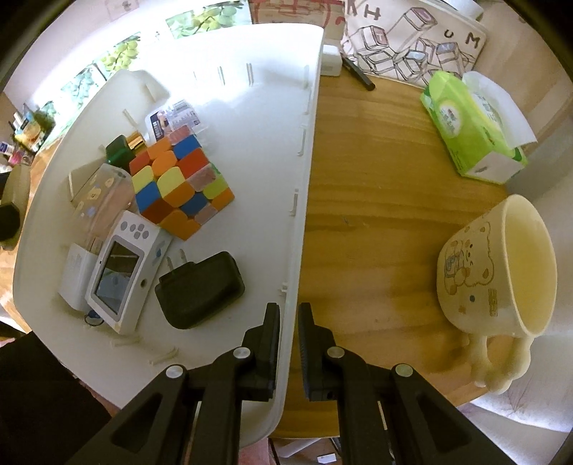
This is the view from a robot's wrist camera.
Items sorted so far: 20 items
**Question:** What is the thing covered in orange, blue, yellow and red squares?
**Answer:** It looks like a colourful puzzle cube.

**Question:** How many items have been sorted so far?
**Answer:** 20 items

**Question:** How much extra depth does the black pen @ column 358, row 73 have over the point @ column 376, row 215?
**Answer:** 10.7 centimeters

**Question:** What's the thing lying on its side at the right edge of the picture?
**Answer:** It's a pale yellow mug with a cartoon drawing on it.

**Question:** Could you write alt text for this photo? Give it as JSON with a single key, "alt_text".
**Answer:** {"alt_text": "A white plastic bin of small objects on a wooden surface, with a yellow mug and a green pack beside it and black gripper fingers in the foreground."}

